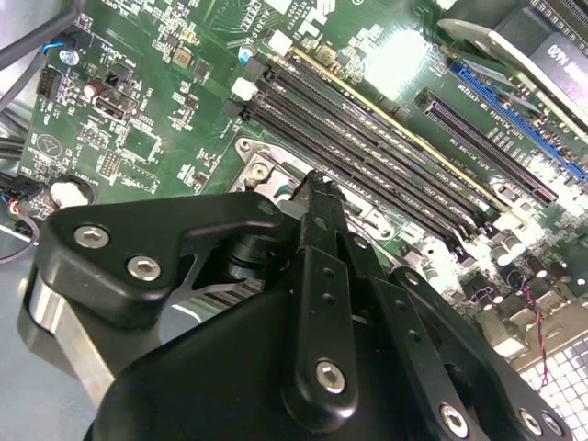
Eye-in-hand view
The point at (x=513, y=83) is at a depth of 10.3 centimeters.
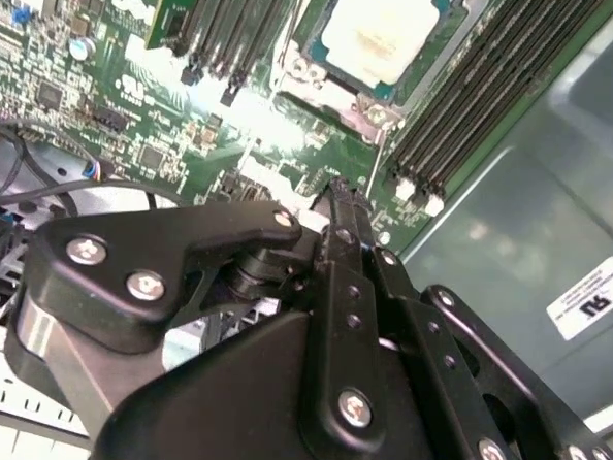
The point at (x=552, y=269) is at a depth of 15.9 centimeters.
